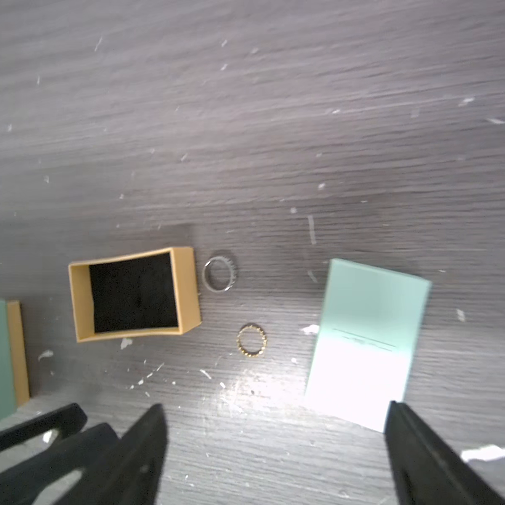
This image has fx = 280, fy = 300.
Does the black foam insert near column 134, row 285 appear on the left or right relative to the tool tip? Left
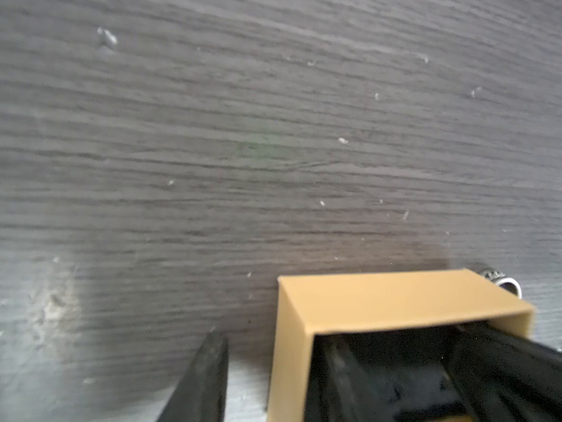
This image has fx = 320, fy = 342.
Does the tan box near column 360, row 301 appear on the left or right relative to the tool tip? Right
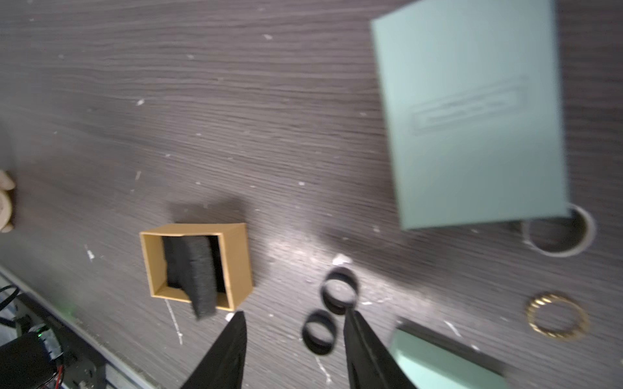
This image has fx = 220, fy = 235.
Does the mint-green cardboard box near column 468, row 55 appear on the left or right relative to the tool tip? Right
